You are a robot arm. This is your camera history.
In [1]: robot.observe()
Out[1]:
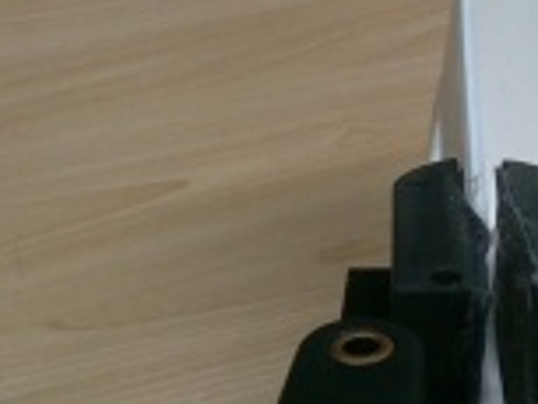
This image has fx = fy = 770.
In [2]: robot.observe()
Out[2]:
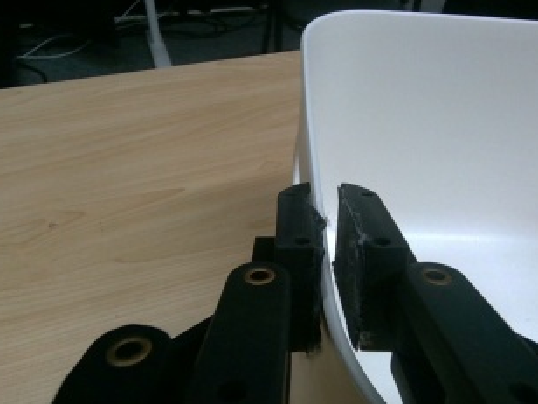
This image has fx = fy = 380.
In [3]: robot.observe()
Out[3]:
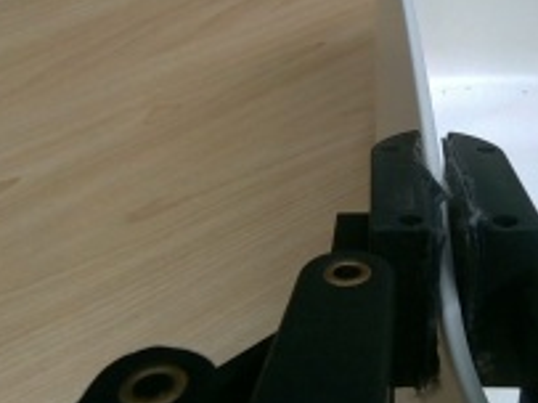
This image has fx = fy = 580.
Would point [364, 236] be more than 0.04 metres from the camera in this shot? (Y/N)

Y

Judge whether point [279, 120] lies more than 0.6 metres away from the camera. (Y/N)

N

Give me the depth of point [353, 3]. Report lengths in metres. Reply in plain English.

Roughly 0.363 metres.

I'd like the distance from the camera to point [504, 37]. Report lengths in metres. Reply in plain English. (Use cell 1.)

The depth is 0.206 metres.

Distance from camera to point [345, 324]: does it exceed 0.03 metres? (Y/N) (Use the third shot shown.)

Y

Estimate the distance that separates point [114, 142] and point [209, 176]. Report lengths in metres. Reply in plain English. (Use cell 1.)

Around 0.044 metres.

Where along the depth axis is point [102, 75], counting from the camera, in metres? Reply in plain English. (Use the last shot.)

0.343 metres, roughly.

